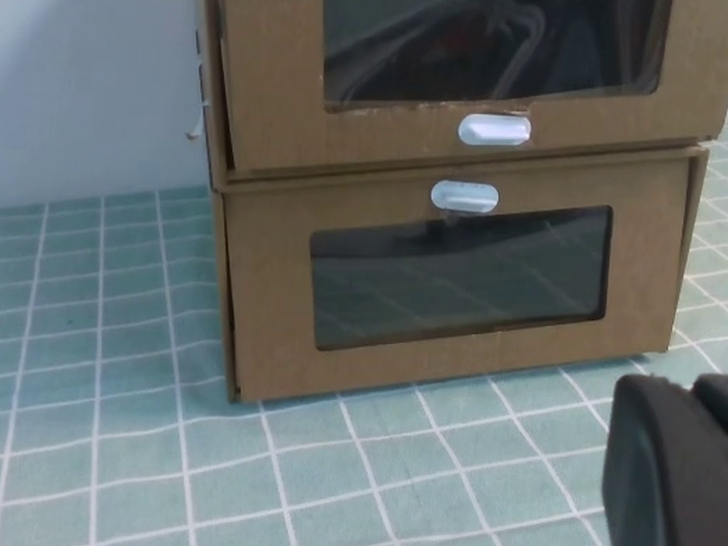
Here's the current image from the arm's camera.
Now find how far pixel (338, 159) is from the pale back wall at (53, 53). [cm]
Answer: 37.3 cm.
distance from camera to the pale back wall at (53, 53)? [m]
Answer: 0.682 m.
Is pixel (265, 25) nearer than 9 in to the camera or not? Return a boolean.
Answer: False
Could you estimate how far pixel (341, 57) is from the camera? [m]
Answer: 0.400 m.
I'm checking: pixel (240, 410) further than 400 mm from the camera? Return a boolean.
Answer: True
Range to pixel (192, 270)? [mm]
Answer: 624 mm.
